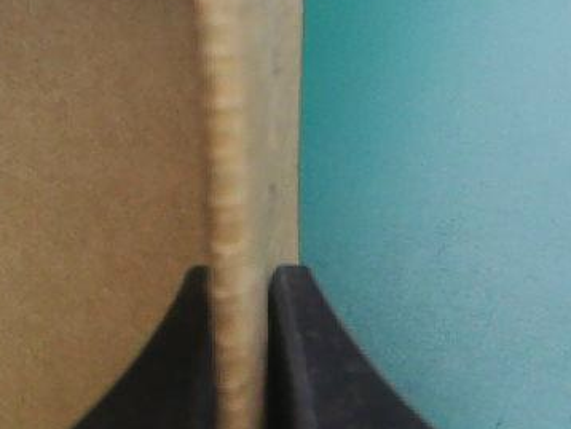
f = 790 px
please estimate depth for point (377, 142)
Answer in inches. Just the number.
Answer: 20.5
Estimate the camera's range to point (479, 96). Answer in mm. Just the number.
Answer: 517
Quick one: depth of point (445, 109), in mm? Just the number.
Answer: 519
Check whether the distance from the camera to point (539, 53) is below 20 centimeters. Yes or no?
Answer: no
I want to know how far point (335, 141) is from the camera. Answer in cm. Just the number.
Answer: 52.6
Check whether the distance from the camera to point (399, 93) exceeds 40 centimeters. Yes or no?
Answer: yes
